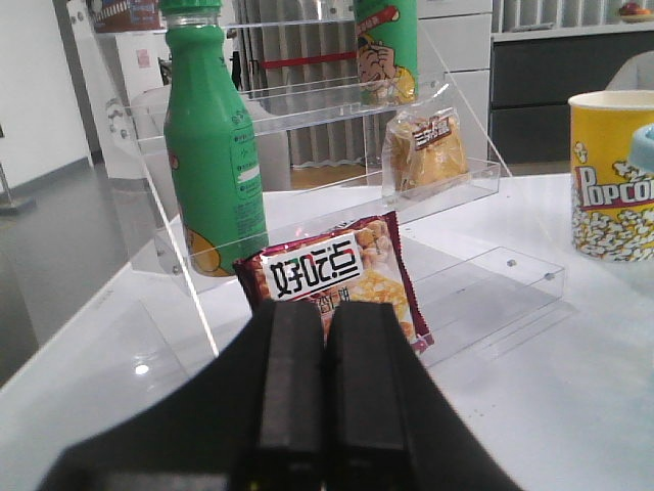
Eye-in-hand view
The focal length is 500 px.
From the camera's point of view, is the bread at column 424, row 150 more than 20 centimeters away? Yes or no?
yes
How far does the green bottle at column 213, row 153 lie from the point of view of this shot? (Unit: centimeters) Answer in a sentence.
The camera is separated from the green bottle at column 213, row 153 by 35.7 centimeters.
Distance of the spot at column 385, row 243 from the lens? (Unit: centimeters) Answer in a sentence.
Along the camera's viewing axis, the spot at column 385, row 243 is 40.8 centimeters out.
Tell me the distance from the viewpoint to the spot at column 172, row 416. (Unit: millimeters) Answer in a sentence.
Seen from the camera, the spot at column 172, row 416 lies at a depth of 71 millimeters.
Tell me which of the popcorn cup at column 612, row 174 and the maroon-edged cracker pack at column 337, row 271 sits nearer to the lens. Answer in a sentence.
Between the maroon-edged cracker pack at column 337, row 271 and the popcorn cup at column 612, row 174, the nearer to the camera turns out to be the maroon-edged cracker pack.
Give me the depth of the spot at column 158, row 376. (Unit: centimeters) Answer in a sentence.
Along the camera's viewing axis, the spot at column 158, row 376 is 44.5 centimeters out.
